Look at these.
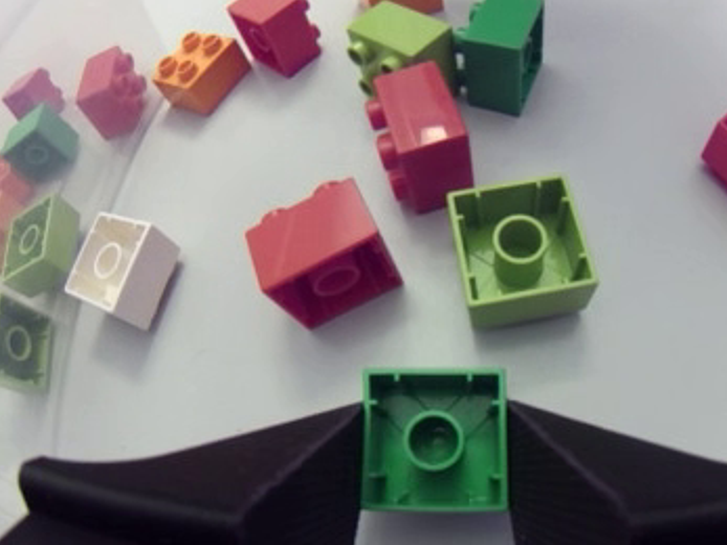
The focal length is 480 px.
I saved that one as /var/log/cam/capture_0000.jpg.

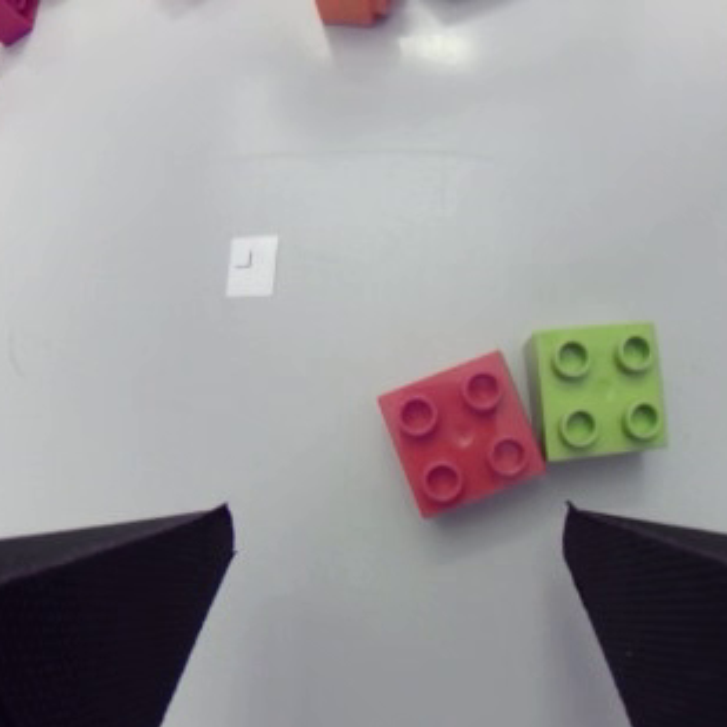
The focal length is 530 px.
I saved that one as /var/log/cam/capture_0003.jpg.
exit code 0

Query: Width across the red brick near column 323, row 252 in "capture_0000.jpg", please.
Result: It measures about 3.1 cm.
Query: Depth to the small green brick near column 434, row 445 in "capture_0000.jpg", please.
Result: Somewhere near 10.1 cm.
